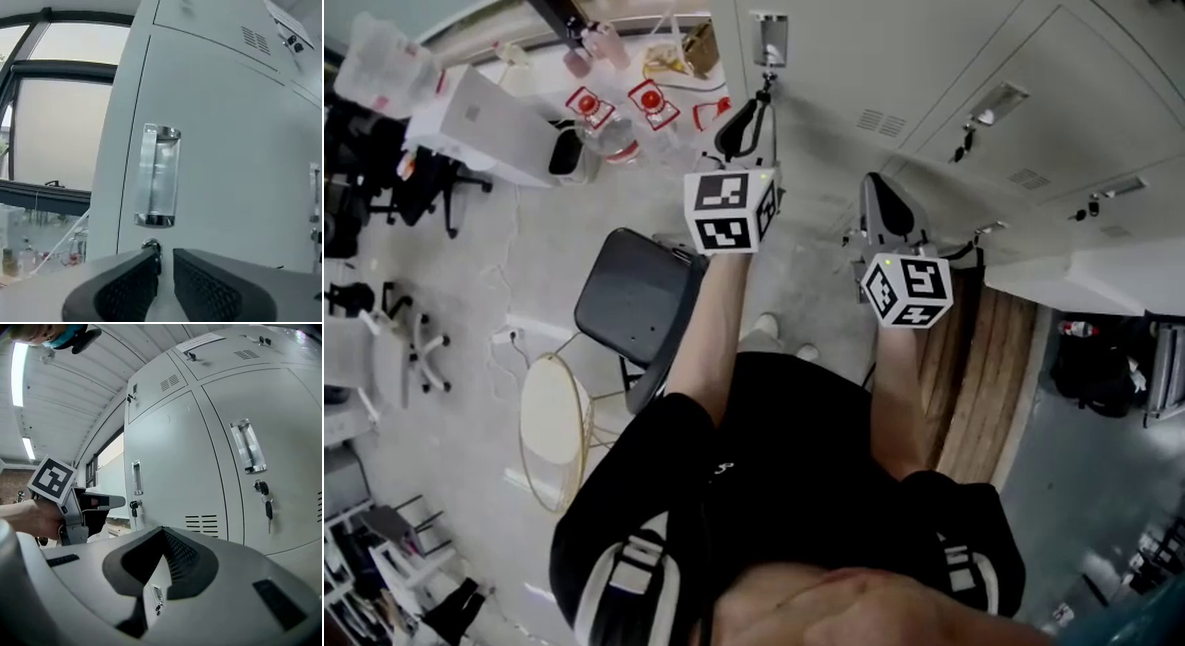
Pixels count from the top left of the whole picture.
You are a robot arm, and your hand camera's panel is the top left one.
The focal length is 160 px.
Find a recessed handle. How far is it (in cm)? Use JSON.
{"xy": [159, 176], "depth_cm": 16.7}
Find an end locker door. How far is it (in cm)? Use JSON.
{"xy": [241, 149], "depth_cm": 19.9}
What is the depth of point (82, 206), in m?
0.80
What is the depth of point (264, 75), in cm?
23.9
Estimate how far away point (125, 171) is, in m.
0.16
